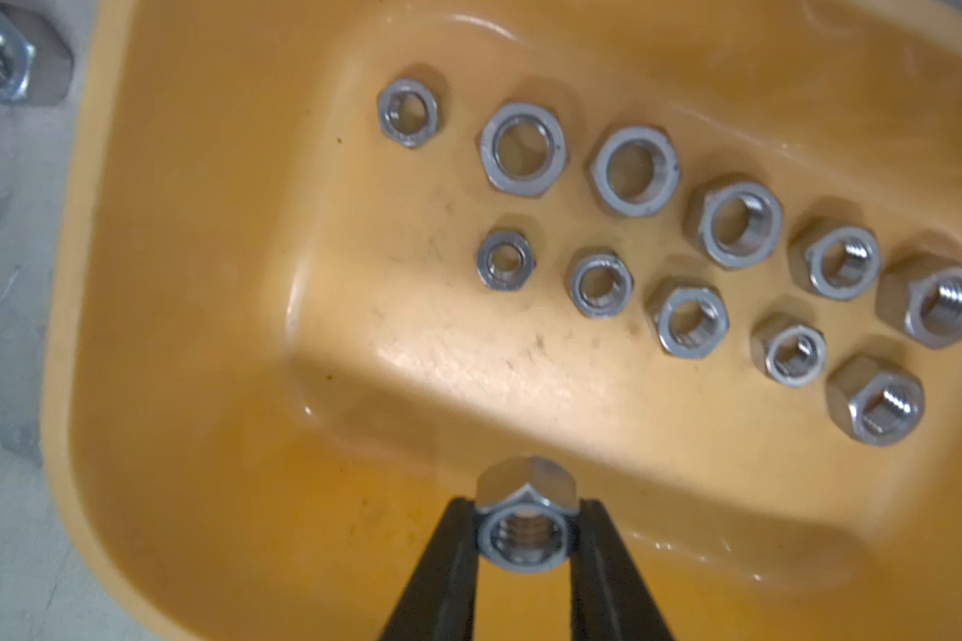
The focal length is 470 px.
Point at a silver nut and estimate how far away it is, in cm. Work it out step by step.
Pixel: (875, 395)
Endpoints: (855, 439), (892, 364)
Apparent span = sqrt((892 - 855)^2 + (439 - 364)^2) = 84 px
Actual span ≈ 2.6 cm
Depth = focal length * actual span / apparent span = 470 * 2.6 / 84 = 14.5 cm
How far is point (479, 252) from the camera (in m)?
0.15
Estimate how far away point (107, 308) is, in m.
0.09
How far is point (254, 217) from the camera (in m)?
0.13
